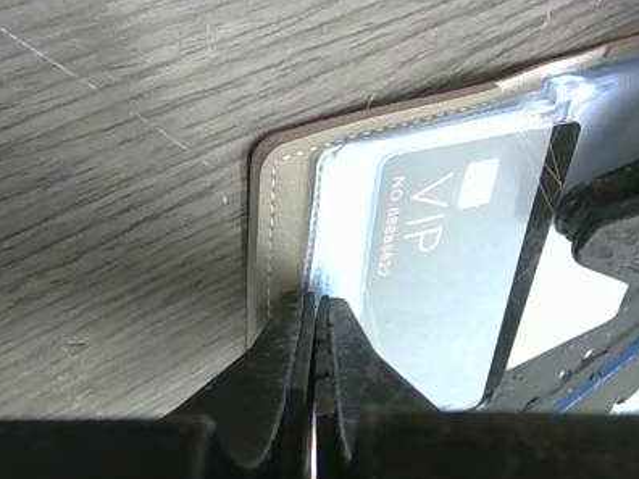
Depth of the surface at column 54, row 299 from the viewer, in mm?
114 millimetres
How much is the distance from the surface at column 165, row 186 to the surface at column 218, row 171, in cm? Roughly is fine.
1 centimetre
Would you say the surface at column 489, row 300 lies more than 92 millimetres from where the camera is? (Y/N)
Y
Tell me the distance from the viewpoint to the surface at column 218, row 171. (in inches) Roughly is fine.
5 inches
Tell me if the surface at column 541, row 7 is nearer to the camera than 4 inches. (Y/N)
N
